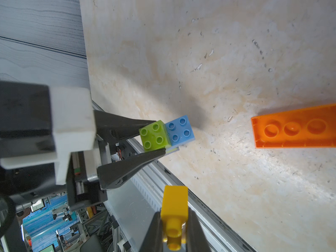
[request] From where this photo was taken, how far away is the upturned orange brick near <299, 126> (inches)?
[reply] 4.6 inches
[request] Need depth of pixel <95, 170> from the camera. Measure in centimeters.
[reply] 13.4 centimeters
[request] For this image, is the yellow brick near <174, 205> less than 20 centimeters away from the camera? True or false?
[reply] True
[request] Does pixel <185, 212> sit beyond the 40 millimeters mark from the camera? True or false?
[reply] True
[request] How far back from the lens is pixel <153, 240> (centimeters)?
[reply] 6.5 centimeters
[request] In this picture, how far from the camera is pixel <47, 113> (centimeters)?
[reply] 7.0 centimeters
